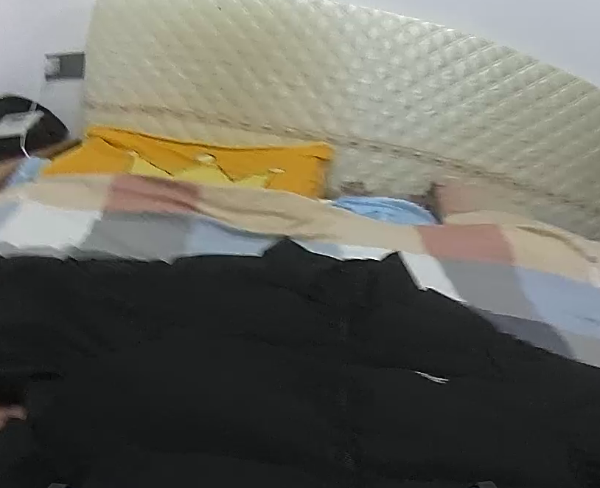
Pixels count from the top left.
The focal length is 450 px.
| the surface at <94, 143> observed depth | 101.8 centimeters |
| the surface at <224, 41> z-depth | 108.1 centimeters |
| measured depth of the surface at <197, 244> | 73.9 centimeters |
| distance camera to the surface at <18, 331> | 38.5 centimeters |
| farthest of the surface at <32, 452> and the surface at <58, 351> | the surface at <58, 351> |
| depth to the surface at <584, 268> | 86.0 centimeters |
| the surface at <58, 351> ↔ the surface at <94, 143> distance | 77.9 centimeters |
